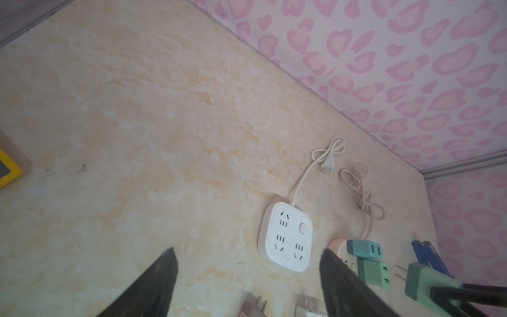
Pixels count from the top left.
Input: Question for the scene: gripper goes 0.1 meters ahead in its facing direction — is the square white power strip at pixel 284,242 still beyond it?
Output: yep
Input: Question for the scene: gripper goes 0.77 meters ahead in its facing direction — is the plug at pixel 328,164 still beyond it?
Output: nope
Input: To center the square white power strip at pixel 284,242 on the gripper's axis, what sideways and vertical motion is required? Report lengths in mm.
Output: right by 68, then down by 172
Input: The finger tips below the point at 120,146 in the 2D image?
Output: yep
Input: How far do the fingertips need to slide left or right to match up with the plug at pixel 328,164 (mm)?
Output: right by 207
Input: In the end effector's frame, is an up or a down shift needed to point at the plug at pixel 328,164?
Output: down
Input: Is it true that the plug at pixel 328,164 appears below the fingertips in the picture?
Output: nope
